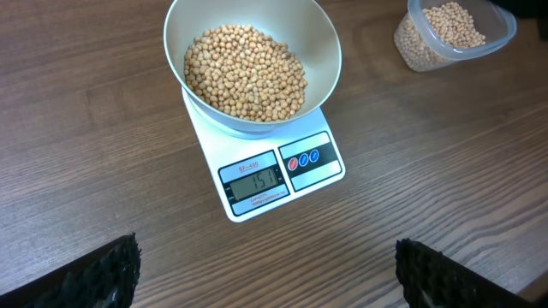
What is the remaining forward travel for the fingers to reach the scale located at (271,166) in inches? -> 8.1 inches
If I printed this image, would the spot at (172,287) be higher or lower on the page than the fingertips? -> lower
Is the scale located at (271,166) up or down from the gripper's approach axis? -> down
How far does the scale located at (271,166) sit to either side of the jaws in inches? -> 0.2 inches left
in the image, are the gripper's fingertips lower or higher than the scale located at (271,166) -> lower
